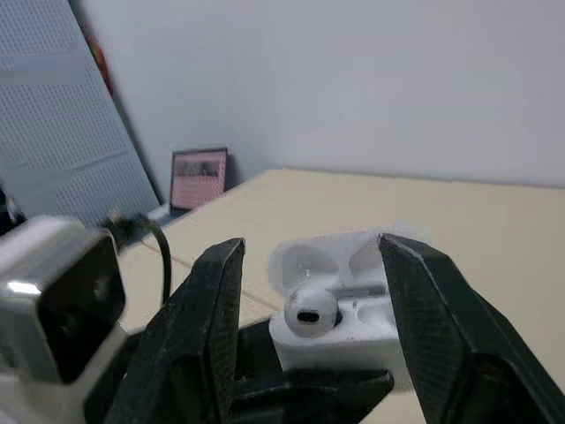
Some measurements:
Can you tell how far pixel x=227, y=375 is from the camera? Tell me briefly. Answer: Approximately 7.3 cm.
From this vantage point, how far off is pixel x=94, y=380? Tell me briefly. Answer: Around 12.8 cm.
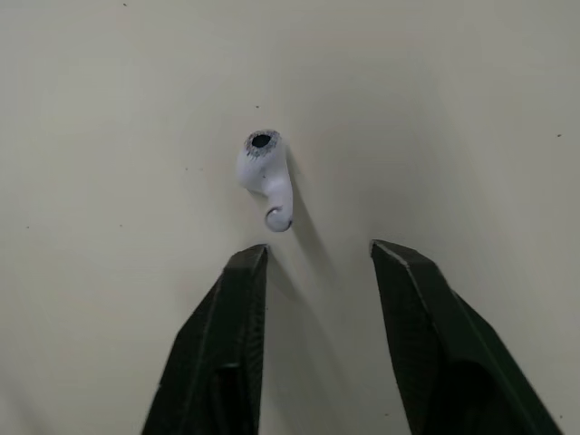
Can you tell how far pixel x=434, y=107 is from the camera? Tell me briefly. Answer: Approximately 10.0 cm.
From this vantage point, how far off is pixel x=351, y=178? Tell me briefly. Answer: Around 10.1 cm.
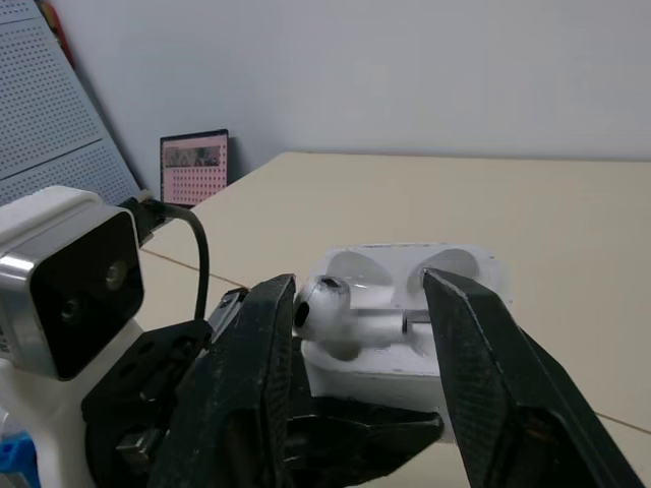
Can you tell how far pixel x=77, y=130 is from the camera? Tell me briefly. Answer: Approximately 127.1 cm.
From this vantage point, how far off is pixel x=440, y=256? Tell me briefly. Answer: Around 10.9 cm.
